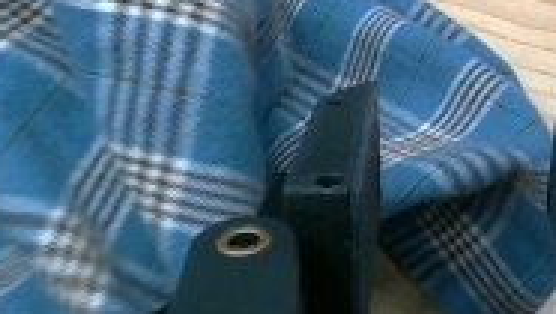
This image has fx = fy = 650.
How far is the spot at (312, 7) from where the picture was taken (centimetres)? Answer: 17.4 cm, roughly.
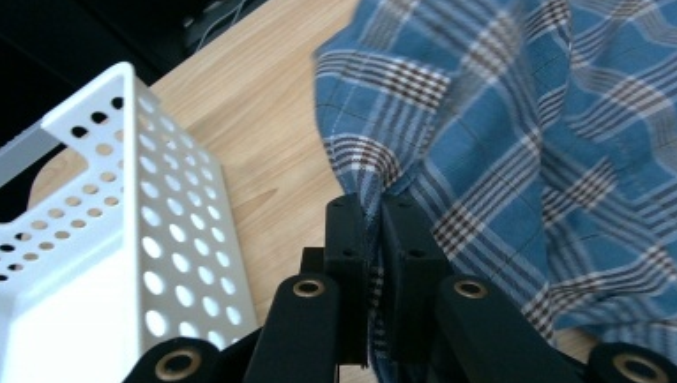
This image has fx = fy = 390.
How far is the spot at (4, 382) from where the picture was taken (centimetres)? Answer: 24.3 cm, roughly.
